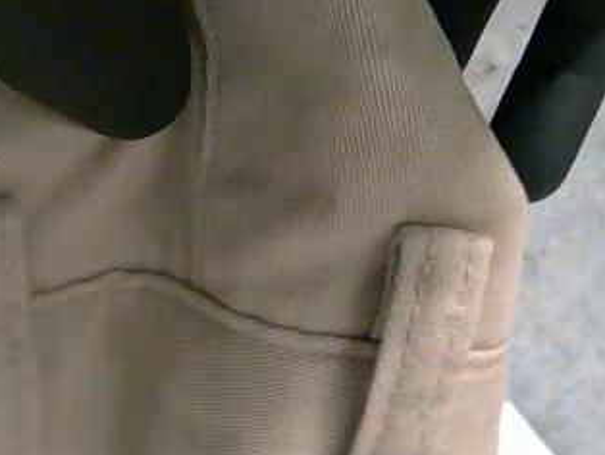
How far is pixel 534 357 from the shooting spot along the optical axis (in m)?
0.553

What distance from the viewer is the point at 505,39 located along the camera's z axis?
1.769 ft

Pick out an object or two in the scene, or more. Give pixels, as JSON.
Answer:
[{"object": "waistband", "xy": [257, 419]}]

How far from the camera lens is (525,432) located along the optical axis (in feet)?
1.775

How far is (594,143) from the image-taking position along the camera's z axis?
1.706ft

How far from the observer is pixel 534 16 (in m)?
0.528
